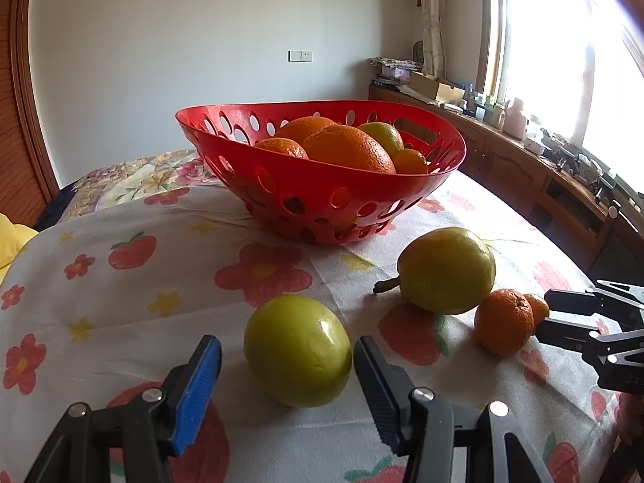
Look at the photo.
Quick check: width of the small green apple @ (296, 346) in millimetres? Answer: 44
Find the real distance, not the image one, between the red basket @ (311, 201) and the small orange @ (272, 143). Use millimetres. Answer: 46
